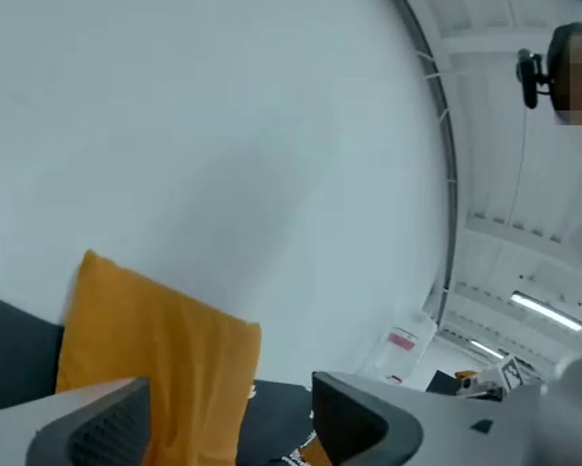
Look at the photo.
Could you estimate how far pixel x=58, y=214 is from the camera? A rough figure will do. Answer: Roughly 6 in from the viewpoint.
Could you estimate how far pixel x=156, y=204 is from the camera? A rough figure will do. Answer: Roughly 10 in from the viewpoint.
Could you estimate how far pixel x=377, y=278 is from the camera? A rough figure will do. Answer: Roughly 33 in from the viewpoint.
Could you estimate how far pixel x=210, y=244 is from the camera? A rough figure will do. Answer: Roughly 12 in from the viewpoint.
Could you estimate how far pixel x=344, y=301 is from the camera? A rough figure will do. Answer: Roughly 27 in from the viewpoint.
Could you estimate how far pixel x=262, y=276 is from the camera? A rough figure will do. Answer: Roughly 16 in from the viewpoint.
